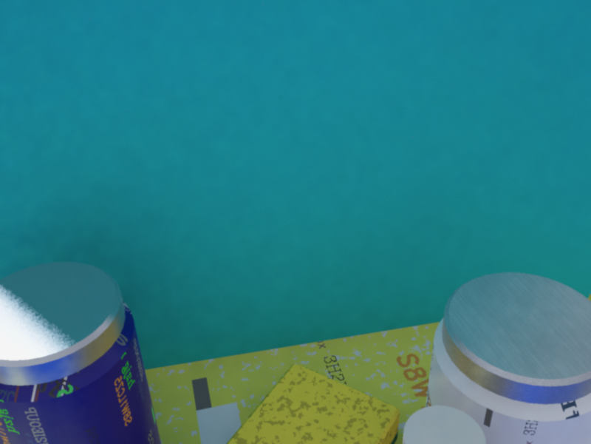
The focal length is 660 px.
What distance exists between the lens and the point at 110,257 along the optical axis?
39.0 cm

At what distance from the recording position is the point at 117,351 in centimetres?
30.1

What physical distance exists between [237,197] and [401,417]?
16.7 cm

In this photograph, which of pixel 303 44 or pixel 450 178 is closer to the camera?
pixel 303 44

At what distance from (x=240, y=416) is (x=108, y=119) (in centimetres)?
19.6

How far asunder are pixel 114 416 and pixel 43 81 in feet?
0.54

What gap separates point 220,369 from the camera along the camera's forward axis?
1.452 ft

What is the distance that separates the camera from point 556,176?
423mm

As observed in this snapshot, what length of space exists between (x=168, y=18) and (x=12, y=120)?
0.10 m

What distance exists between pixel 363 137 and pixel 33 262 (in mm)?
203

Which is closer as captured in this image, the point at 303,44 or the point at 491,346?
the point at 491,346

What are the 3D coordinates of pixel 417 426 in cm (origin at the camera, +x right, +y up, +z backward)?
(4.6, -7.7, -25.0)

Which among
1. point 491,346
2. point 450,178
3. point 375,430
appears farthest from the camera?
point 450,178

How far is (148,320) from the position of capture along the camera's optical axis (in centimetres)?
42.2

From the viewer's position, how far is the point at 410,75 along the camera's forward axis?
0.36 m

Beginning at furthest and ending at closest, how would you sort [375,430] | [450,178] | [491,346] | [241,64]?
[450,178] → [375,430] → [241,64] → [491,346]

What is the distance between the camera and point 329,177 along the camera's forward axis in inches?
15.34

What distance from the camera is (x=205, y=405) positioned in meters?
0.42

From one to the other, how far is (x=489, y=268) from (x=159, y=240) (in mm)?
224

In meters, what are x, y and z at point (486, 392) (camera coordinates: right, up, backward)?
(0.084, -0.075, -0.291)

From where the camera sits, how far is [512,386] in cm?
28.0

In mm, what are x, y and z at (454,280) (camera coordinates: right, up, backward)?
(109, -40, -455)

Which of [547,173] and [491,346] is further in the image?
[547,173]
